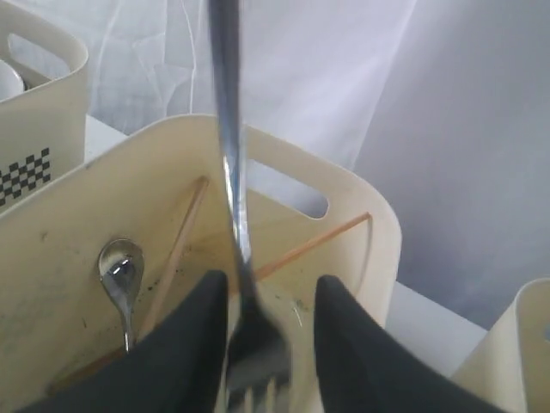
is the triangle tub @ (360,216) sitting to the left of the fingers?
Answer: No
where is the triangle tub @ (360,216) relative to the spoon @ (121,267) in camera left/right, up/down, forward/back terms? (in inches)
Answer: 6.7 inches to the right, 1.5 inches up, 0.5 inches back
